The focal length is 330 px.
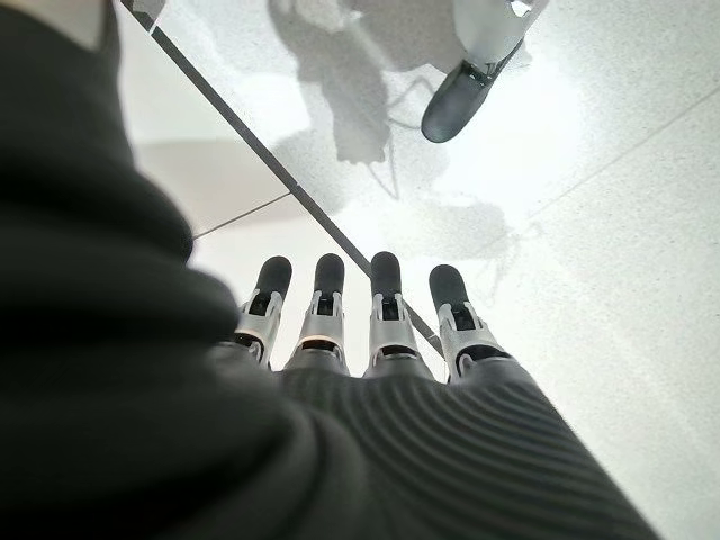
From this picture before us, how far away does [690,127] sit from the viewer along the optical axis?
0.438m

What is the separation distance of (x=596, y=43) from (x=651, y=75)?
0.085 metres

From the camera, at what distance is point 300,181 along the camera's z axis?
0.600 meters

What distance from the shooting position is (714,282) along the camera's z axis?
0.496 meters

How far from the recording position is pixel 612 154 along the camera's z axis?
478mm

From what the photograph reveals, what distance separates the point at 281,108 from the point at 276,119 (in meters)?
0.020

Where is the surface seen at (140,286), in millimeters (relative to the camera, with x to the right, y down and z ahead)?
(-32, 2, 55)

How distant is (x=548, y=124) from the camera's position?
48.6 cm

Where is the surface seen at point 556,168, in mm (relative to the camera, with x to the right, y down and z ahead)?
(341, -160, 504)

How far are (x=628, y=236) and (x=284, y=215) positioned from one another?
0.527 metres

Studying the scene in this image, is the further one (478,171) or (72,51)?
(478,171)

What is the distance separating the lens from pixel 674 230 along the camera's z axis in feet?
1.604

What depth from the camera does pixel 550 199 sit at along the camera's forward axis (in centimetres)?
52.1

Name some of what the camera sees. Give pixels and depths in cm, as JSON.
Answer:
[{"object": "pale floor", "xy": [584, 236], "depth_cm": 52.7}]

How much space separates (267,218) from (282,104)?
23.6cm

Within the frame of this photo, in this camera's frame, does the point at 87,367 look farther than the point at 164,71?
No

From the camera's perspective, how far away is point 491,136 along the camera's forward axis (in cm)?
51.1

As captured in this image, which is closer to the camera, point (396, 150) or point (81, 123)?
point (81, 123)
